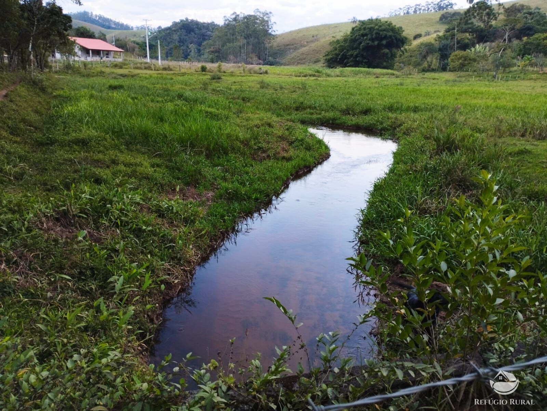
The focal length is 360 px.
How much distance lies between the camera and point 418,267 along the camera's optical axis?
6.32 ft

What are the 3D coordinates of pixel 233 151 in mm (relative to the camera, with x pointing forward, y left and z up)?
(8312, 939, 1267)

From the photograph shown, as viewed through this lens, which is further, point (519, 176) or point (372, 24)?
point (372, 24)

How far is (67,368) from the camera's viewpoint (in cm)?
220

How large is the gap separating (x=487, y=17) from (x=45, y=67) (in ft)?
169

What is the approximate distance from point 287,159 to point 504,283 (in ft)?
24.2

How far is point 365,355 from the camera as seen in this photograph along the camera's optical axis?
3.29 meters

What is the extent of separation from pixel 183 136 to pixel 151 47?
66.4 meters

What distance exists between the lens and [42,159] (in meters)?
6.00

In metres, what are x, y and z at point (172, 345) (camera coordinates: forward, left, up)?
(3.46, 0.98, -1.37)

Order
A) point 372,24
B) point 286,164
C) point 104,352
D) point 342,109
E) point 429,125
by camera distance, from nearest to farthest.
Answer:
point 104,352 → point 286,164 → point 429,125 → point 342,109 → point 372,24

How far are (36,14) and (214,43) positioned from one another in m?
63.4

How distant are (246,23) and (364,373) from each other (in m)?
76.8

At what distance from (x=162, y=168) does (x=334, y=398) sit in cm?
557

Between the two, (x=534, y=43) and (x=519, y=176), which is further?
(x=534, y=43)

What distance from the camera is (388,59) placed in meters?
46.5

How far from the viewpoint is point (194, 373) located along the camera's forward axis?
2688 millimetres

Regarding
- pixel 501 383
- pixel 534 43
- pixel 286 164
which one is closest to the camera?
pixel 501 383

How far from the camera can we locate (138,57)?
5741 cm

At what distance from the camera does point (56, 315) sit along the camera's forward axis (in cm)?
311

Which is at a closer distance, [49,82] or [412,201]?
[412,201]

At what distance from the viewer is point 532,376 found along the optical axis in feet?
6.14

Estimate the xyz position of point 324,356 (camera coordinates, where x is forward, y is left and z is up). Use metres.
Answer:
(2.21, -0.32, -0.94)
